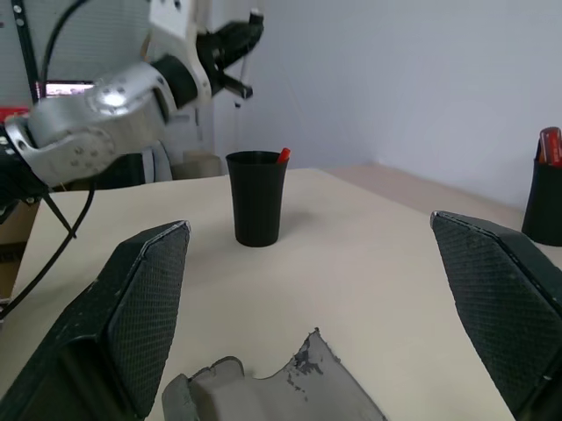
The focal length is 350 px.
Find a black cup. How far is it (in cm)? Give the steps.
Location: (260, 221)
Edge pixels: (256, 151), (256, 246)
Apparent size = 246 - 151 = 95 px
Actual size ≈ 13.6 cm
Depth = focal length * actual size / apparent size = 350 * 13.6 / 95 = 50.1 cm
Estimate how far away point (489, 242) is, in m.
0.074
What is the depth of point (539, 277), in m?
0.063
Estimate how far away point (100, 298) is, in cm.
6.2
